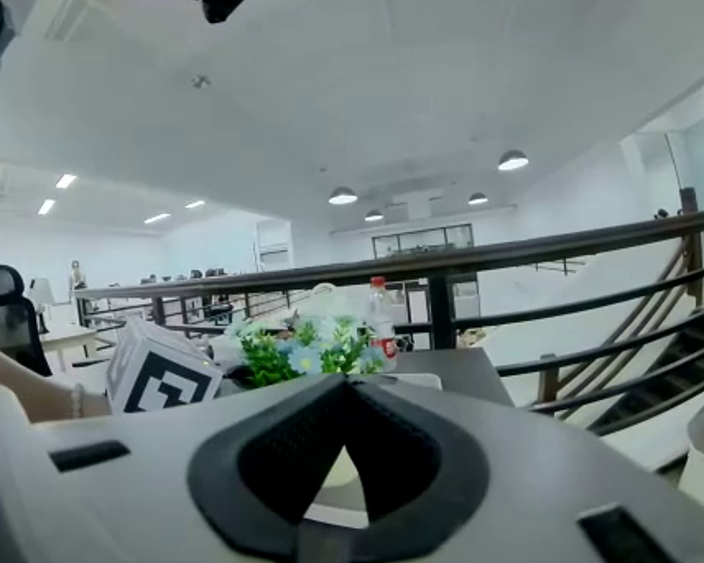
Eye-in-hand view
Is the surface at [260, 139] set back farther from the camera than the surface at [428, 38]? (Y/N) Y
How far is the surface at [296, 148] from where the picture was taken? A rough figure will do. 4.5m
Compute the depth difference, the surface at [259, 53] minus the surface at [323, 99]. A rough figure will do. -1.1m
